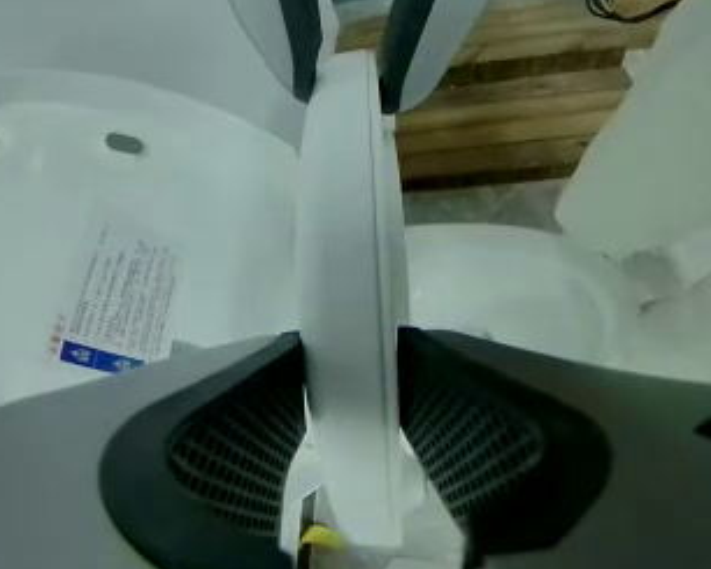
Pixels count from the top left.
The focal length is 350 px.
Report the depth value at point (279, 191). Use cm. 48.6
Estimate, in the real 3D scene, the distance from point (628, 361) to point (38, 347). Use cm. 74.0
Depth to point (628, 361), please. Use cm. 51.2
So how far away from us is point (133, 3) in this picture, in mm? 315
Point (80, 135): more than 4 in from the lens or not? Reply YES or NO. YES.
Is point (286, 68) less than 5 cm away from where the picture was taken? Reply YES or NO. NO.
